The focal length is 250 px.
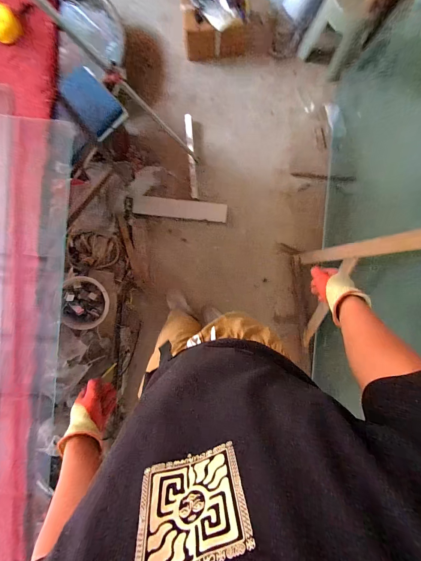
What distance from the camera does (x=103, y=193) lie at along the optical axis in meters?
1.334

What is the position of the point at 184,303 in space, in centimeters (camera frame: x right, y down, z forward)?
(-14.5, 12.3, 136.4)

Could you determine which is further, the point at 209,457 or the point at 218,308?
the point at 218,308

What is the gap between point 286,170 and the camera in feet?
4.952

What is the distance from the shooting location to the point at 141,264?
1.481m

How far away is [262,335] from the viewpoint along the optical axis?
2.250 ft

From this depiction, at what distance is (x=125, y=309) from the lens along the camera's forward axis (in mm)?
1476

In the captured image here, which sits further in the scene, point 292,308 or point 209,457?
point 292,308

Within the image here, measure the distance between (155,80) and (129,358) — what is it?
65.17 inches

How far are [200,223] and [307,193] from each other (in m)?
0.682

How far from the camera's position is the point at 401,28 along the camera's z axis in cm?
121.4

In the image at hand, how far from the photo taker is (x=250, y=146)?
1523mm

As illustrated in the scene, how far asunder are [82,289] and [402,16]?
6.432ft

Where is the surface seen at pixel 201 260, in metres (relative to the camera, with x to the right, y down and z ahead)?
(-0.056, -0.126, 1.530)

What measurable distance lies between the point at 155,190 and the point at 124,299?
0.657 metres

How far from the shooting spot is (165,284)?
151.7 cm

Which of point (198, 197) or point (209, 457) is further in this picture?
point (198, 197)

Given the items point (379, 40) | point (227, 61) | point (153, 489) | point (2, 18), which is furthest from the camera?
point (227, 61)

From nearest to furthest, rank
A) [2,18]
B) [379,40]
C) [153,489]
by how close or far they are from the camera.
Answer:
[153,489] < [2,18] < [379,40]

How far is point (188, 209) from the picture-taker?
1489mm

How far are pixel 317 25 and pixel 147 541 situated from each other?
2043 millimetres

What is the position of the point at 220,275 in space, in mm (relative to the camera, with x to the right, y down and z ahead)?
(64, -35, 1546)

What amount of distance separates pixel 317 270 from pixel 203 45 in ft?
4.877
